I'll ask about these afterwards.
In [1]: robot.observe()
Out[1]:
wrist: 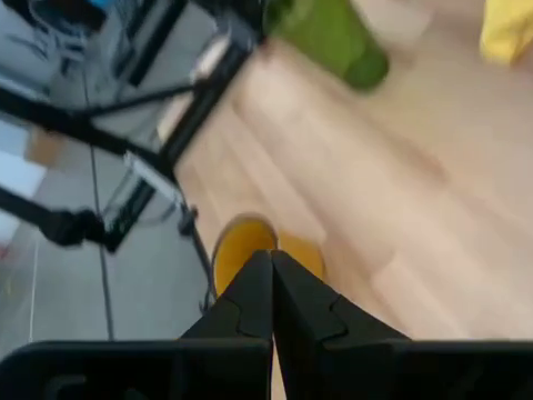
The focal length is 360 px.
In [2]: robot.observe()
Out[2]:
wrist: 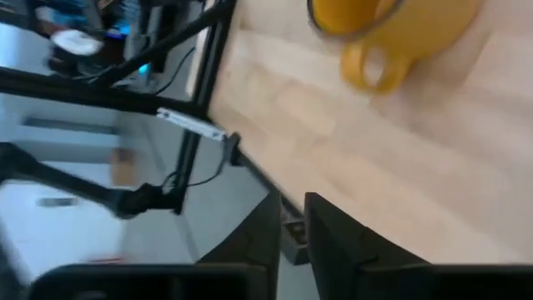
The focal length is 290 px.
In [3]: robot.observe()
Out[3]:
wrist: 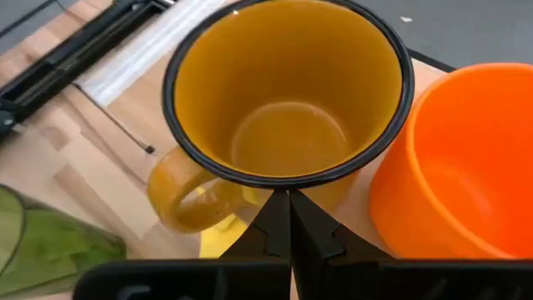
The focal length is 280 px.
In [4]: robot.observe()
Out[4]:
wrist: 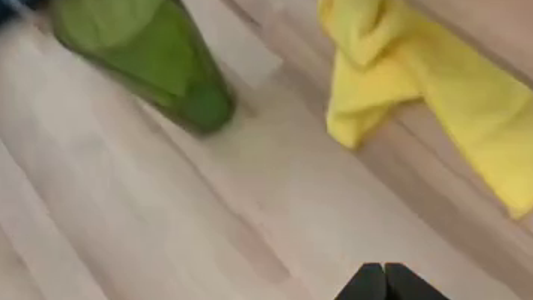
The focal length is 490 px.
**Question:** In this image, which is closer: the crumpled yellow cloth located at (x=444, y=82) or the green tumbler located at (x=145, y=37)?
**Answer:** the green tumbler

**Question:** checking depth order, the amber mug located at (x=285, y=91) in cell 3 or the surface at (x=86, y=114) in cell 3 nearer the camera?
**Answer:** the amber mug located at (x=285, y=91) in cell 3

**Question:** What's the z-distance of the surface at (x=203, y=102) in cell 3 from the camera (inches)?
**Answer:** 5.9 in

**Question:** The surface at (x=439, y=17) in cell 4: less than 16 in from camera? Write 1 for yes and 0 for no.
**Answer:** 1

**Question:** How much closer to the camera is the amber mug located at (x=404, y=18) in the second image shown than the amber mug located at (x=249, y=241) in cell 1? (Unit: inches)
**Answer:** 9.2 in

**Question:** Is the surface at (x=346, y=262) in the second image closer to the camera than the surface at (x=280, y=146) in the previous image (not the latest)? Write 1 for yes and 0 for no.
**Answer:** 1

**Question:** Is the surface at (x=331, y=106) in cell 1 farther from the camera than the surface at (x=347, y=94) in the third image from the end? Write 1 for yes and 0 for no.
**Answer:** 1

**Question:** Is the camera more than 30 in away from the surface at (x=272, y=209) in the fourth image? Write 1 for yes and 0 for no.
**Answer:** 0

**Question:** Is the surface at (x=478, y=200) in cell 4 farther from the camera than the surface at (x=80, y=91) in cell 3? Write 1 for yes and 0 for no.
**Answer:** 0

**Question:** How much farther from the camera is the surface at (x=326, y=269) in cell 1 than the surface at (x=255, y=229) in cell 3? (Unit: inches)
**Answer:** 14.5 in

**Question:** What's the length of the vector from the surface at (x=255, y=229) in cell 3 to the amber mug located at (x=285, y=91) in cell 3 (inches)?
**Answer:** 4.9 in

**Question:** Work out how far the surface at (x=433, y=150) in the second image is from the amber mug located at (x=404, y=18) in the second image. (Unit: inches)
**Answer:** 4.4 in

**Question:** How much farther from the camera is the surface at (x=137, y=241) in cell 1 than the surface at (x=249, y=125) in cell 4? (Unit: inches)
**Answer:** 85.8 in

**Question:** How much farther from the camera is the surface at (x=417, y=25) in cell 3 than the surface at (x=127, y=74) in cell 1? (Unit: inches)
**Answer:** 21.6 in

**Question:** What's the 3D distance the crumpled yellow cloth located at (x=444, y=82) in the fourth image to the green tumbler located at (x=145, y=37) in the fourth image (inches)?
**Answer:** 9.8 in

